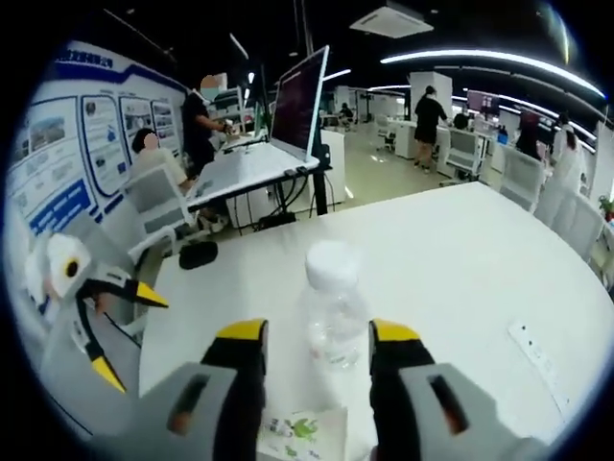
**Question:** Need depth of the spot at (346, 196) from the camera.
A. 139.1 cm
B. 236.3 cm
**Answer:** B. 236.3 cm

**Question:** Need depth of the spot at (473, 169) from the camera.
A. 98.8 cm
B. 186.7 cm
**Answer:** B. 186.7 cm

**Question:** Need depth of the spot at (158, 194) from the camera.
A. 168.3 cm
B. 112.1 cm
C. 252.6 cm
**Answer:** B. 112.1 cm

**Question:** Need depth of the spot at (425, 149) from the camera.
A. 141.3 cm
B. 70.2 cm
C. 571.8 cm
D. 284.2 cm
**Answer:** D. 284.2 cm

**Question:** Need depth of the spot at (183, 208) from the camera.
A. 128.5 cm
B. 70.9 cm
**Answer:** A. 128.5 cm

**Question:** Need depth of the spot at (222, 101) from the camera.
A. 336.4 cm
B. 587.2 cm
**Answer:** A. 336.4 cm

